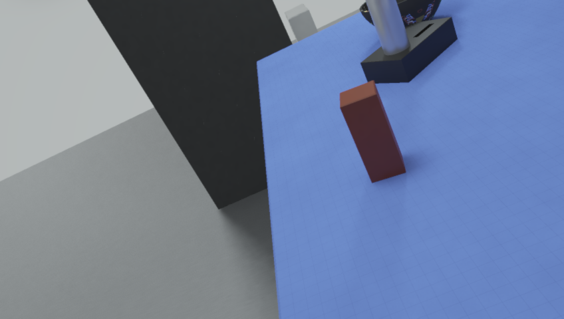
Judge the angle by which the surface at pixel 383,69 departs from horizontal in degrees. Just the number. 90
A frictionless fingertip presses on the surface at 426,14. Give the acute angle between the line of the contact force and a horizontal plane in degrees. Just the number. 38
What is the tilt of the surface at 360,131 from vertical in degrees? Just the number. 0
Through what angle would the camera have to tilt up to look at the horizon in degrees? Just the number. 25
